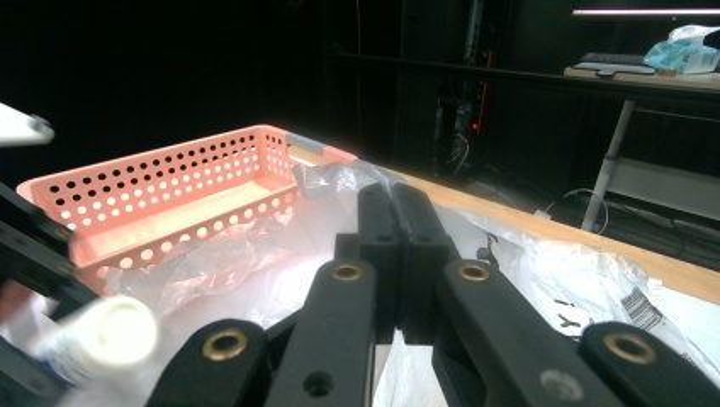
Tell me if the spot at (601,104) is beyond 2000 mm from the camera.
No
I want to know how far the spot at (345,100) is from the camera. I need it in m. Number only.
1.606
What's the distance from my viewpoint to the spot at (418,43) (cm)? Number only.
142.7
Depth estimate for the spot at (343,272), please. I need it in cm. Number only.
7.3
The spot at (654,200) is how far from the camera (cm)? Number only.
138.6
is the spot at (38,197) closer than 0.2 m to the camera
No
